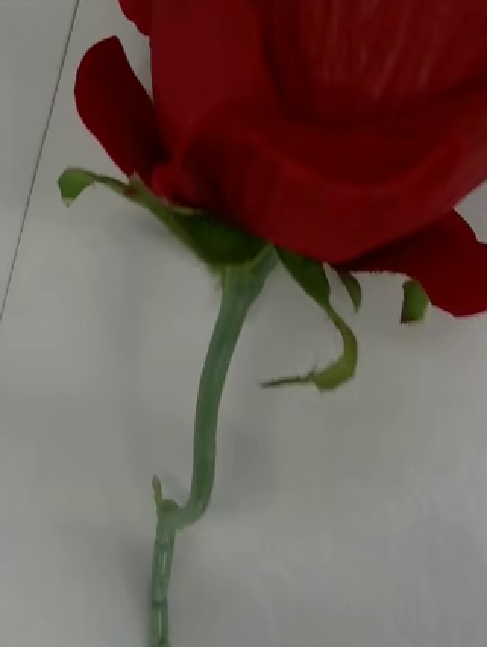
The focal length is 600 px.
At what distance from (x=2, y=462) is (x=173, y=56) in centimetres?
12.6

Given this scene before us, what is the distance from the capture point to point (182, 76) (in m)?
0.079

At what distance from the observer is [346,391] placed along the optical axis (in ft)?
0.487

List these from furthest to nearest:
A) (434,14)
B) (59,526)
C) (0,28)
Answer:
(59,526) → (0,28) → (434,14)

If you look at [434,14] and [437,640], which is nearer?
[434,14]

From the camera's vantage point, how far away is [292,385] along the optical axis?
14.9 centimetres

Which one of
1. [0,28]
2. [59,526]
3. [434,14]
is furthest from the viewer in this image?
[59,526]

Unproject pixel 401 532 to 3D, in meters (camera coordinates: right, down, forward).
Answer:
(0.042, 0.056, 0.163)

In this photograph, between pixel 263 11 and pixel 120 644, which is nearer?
pixel 263 11

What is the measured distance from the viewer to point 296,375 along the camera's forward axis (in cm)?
14.7

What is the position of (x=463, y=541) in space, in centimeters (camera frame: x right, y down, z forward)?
(5.9, 5.9, 16.2)

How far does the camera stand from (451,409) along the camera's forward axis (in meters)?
0.149

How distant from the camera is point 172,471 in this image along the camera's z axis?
0.525 ft

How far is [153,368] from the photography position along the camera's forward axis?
0.149m

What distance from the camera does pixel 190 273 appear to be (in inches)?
5.50

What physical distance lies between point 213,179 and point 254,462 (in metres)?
0.096

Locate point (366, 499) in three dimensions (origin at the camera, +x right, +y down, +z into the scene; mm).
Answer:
(32, 47, 159)

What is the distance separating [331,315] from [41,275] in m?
0.070

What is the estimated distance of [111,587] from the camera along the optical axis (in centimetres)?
17.6

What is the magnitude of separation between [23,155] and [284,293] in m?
0.067

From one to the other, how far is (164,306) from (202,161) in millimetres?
69

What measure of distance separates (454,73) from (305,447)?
0.356 ft

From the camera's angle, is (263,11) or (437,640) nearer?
(263,11)
